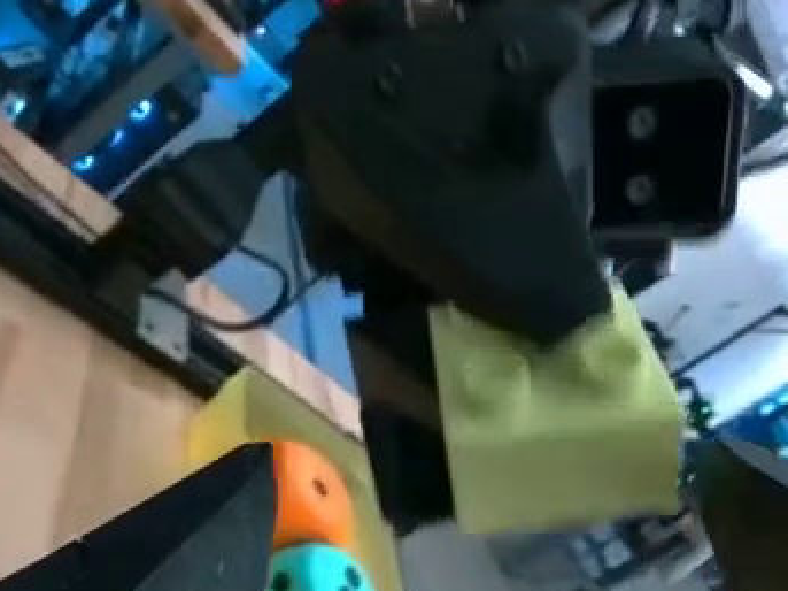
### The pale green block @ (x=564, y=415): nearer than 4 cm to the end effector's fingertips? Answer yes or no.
yes

